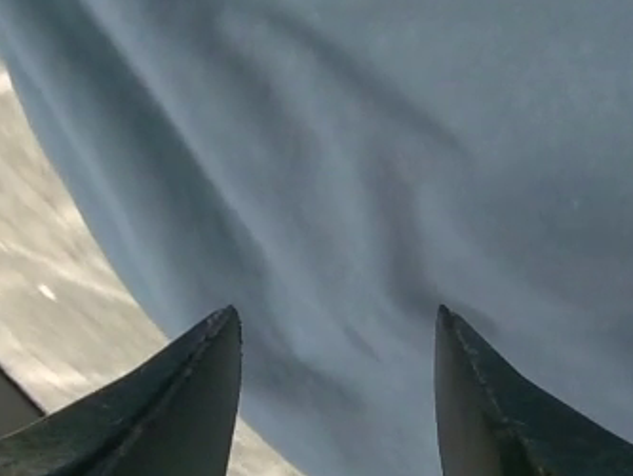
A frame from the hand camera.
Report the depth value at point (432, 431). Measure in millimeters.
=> 246 mm
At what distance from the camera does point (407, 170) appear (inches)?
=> 7.8 in
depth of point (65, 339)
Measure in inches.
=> 12.5 in
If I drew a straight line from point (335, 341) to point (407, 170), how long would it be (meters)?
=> 0.072 m
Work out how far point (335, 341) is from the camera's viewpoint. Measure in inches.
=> 9.6 in
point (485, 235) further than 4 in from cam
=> Yes
